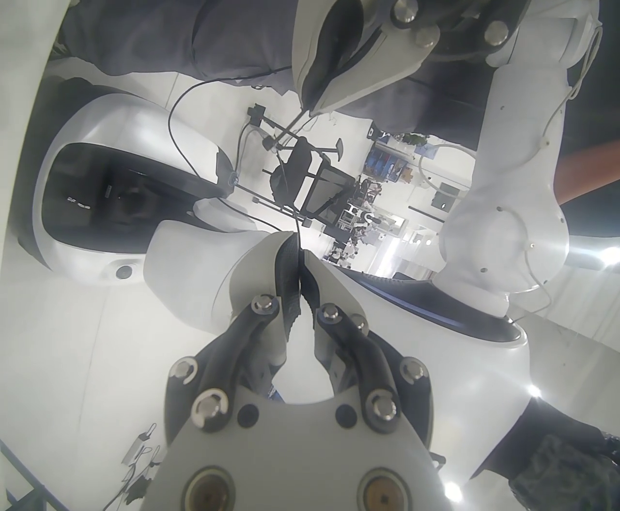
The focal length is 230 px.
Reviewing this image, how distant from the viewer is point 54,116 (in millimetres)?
473

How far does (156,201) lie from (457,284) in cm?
88.5

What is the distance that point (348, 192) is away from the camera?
2.159 metres

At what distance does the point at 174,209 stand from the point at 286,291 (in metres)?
0.862

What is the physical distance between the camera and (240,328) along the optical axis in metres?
0.080

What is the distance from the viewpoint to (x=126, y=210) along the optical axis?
2.442 feet

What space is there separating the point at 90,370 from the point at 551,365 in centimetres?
493.2

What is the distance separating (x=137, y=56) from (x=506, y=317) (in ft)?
2.724

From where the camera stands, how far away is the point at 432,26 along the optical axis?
0.074 metres

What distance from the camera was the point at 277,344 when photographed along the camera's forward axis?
9.0 cm

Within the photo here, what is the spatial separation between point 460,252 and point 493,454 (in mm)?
245

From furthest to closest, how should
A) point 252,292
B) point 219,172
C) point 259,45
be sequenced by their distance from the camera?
point 219,172
point 259,45
point 252,292

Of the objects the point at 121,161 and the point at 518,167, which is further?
the point at 121,161

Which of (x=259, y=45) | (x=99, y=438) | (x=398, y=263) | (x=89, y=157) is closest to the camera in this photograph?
(x=259, y=45)

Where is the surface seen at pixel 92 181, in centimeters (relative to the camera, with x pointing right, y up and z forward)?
(-59.5, 21.1, 62.8)

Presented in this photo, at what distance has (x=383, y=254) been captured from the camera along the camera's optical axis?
14.293 feet

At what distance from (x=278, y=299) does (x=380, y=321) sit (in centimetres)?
21.7

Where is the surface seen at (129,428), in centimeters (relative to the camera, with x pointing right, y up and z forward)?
(-137.4, -138.0, 173.5)

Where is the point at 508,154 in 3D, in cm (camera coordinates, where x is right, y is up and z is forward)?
(24.5, 12.0, 25.8)

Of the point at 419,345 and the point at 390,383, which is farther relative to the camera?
the point at 419,345

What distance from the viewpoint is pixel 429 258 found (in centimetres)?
412.7

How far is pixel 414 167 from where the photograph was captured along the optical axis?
4145 mm

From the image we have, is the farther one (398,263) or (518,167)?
(398,263)
